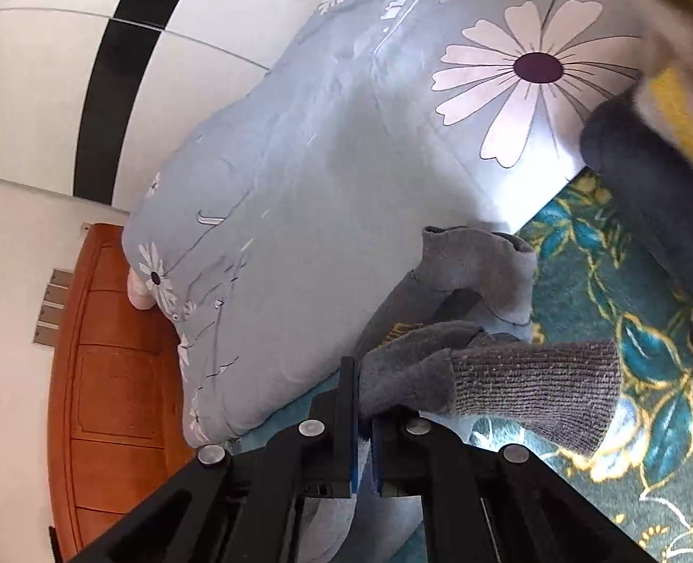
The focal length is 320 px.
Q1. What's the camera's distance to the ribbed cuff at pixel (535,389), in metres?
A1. 0.081 m

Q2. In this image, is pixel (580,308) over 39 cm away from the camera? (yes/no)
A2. No

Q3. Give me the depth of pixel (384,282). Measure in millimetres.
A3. 297 mm

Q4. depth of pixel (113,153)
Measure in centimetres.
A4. 120.8 cm

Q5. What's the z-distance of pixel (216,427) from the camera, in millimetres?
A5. 590 mm

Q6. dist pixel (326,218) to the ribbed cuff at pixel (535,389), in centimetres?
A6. 35.6 cm

